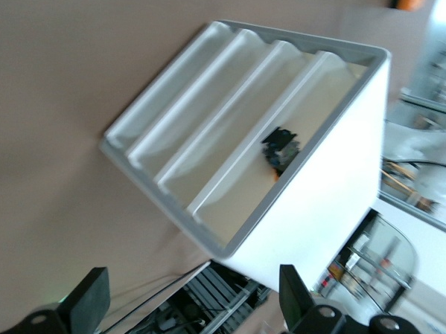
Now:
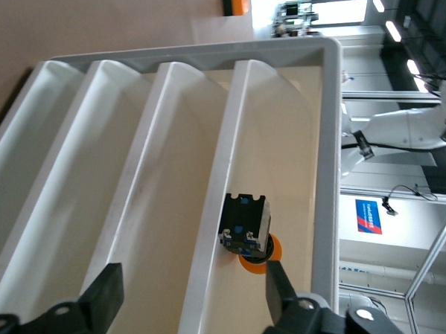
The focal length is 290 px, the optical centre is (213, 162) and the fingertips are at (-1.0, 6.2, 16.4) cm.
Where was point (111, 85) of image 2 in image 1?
[246, 46]
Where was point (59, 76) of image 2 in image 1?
[220, 32]
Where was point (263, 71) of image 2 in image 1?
[336, 62]
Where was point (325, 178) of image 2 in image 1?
[323, 129]
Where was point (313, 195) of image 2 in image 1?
[311, 136]
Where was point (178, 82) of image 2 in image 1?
[284, 54]
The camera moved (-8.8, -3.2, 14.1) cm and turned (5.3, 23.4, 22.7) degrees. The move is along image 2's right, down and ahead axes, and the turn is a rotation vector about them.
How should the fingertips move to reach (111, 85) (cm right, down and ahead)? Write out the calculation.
Same point in image 1: (246, 46)
Lens distortion: small
Corrected for the turn = (246, 46) rotated by (-5.3, -23.4, -22.7) degrees = (84, 89)
Parallax in x = 84 - 111 = -27 px
Pixels from centre = 84 - 213 = -129 px
Depth = (focal length * move right - pixels from centre * move ahead) / parallax = (290 * (-8.8) - (-129) * 14.1) / (-27) = (-2552 - (-1818.9)) / (-27) = -733.1 / (-27) = 27.2 cm
Right of the camera ~ -9.7 cm
Down from the camera ~ -7.4 cm
From the fingertips = (right, down, depth) - fingertips = (-9.7, -7.4, 27.2) - (-1.0, 6.2, 16.4) = (-8.7, -13.6, 10.8) cm
Between the fingers? no
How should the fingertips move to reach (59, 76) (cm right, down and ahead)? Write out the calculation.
Same point in image 1: (220, 32)
Lens distortion: small, but there's too little parallax to triangulate reliably
Depth ~ 28.1 cm
Right of the camera ~ -15.2 cm
Down from the camera ~ -8.5 cm
From the fingertips = (right, down, depth) - fingertips = (-15.2, -8.5, 28.1) - (-1.0, 6.2, 16.4) = (-14.2, -14.7, 11.7) cm
Between the fingers? no
